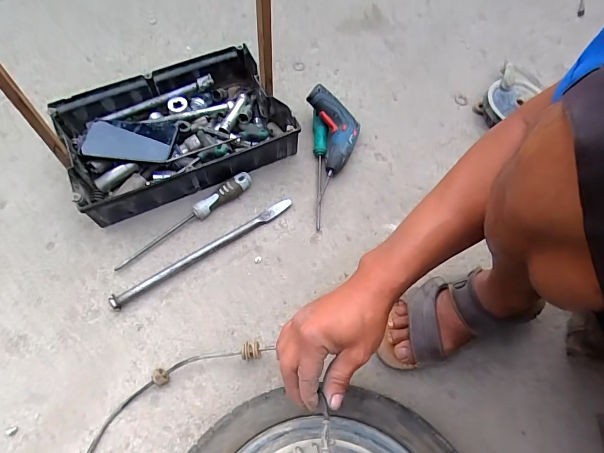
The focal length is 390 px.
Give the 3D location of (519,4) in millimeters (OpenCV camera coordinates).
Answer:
(437, -446, 782)

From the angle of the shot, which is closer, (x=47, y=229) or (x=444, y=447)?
(x=444, y=447)

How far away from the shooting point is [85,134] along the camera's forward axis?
66.7cm

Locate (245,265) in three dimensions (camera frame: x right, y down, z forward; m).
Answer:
(-0.089, 0.061, 0.619)

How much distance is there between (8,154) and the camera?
656 mm

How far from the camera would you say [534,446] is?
527 mm

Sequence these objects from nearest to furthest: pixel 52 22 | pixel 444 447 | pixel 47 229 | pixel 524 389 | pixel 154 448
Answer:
pixel 444 447 < pixel 154 448 < pixel 524 389 < pixel 47 229 < pixel 52 22

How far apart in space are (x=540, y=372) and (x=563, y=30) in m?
0.72

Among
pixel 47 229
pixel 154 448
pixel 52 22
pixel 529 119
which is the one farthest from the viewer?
pixel 52 22

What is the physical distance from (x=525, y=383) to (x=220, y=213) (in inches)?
20.79

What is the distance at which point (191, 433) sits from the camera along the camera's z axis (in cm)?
51.7

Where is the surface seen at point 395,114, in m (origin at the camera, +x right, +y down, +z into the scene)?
(0.178, -0.212, 0.739)

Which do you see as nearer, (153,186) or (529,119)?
(529,119)

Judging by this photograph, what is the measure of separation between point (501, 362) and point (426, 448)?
0.20 m

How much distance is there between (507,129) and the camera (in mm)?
382

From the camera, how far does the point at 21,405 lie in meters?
0.52

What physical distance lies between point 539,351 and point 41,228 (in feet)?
2.59

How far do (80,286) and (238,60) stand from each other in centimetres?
45.4

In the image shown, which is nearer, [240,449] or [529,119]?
[529,119]

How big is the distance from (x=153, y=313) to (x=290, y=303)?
20.5 centimetres

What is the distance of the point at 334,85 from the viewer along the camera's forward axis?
758 millimetres

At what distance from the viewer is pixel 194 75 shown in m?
0.68

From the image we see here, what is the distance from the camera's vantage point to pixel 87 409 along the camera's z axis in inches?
20.56
